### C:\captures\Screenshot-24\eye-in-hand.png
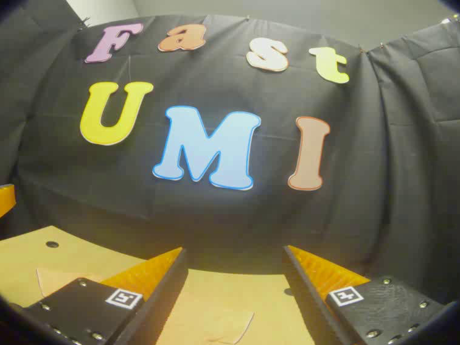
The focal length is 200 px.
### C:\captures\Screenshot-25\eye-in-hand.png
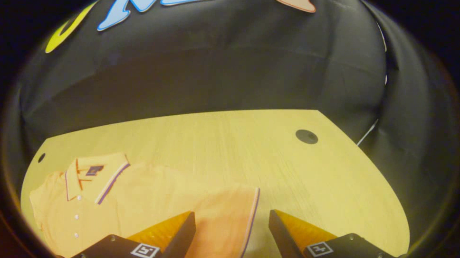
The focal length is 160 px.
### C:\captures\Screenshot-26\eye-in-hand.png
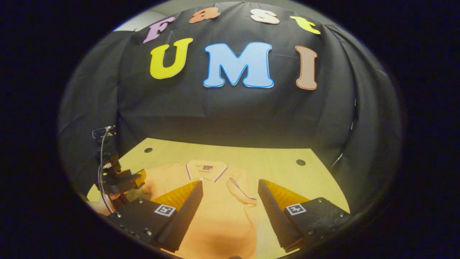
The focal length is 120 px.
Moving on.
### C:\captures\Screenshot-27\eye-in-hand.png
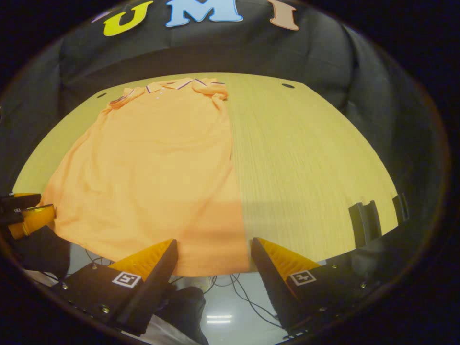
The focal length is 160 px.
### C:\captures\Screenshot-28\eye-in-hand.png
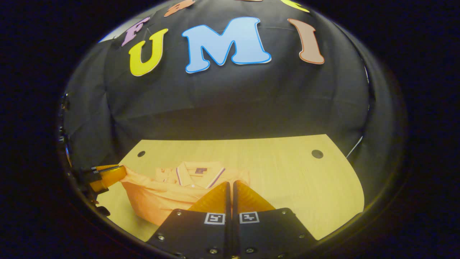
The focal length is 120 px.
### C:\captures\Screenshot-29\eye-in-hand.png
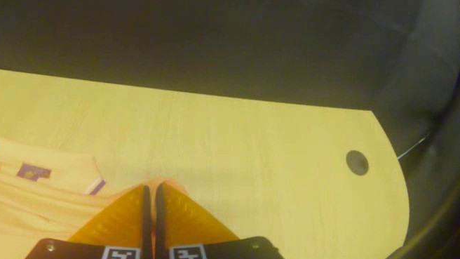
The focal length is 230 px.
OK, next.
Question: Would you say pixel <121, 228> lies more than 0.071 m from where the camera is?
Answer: Yes.

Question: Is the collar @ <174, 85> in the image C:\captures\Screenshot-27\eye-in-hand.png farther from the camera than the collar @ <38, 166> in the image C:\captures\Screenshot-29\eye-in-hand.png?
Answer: Yes.

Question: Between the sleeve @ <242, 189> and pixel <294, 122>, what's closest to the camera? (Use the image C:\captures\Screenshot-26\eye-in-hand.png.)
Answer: sleeve @ <242, 189>

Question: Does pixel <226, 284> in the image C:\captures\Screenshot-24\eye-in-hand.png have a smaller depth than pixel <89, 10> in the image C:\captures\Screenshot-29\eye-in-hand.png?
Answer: No.

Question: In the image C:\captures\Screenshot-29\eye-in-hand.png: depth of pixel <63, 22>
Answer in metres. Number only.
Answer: 0.203

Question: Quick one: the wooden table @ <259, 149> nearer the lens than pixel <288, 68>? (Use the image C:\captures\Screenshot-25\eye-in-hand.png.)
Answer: Yes.

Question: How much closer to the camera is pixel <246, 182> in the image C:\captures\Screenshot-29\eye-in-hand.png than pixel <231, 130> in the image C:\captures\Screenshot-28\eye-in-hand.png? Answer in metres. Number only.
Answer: 0.243

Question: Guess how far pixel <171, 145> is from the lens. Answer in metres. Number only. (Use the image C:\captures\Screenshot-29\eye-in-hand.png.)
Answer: 0.258

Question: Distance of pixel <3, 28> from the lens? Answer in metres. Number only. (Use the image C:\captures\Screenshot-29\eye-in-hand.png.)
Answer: 0.175

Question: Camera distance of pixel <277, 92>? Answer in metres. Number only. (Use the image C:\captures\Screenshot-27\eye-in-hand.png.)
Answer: 0.429

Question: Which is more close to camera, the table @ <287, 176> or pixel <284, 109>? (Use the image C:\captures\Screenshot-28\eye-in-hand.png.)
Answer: table @ <287, 176>

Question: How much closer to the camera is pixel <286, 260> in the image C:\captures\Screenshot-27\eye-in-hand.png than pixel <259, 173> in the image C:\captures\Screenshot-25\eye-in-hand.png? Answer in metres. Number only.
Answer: 0.115

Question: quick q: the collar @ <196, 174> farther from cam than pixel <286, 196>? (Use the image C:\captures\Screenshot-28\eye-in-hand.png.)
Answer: Yes.

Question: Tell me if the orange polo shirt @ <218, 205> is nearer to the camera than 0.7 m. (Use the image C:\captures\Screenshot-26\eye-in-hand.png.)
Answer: Yes.

